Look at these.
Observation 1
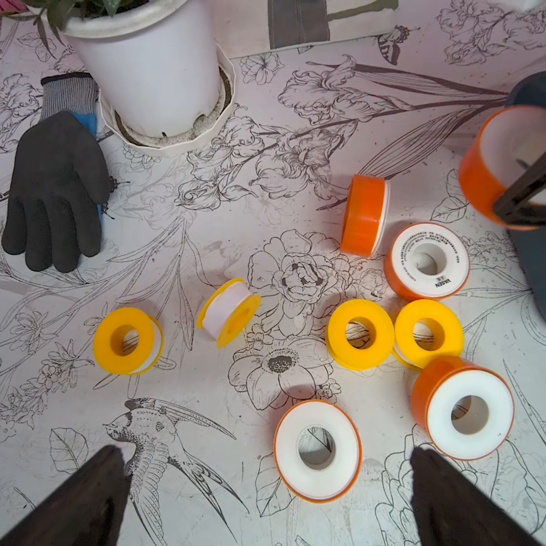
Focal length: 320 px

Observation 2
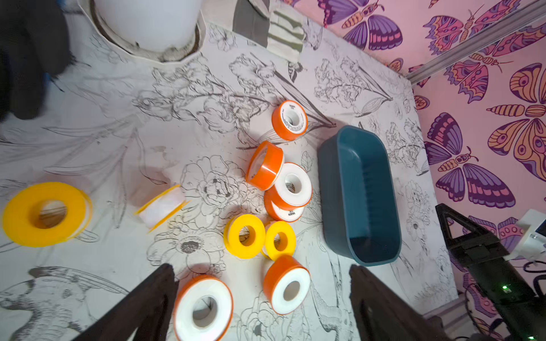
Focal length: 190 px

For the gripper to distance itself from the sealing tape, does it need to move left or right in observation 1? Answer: left
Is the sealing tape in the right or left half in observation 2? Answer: left
